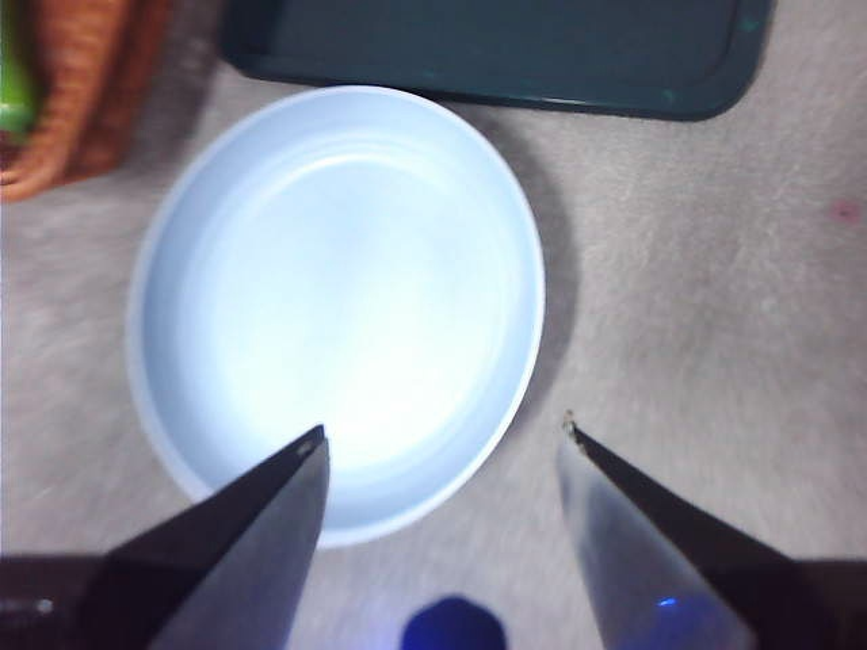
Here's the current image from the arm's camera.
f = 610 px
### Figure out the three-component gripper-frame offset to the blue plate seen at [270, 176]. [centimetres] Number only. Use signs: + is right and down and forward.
[-9.1, -2.8, 21.9]

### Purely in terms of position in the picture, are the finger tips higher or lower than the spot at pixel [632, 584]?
higher

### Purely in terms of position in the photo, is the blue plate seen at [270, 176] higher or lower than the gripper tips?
higher

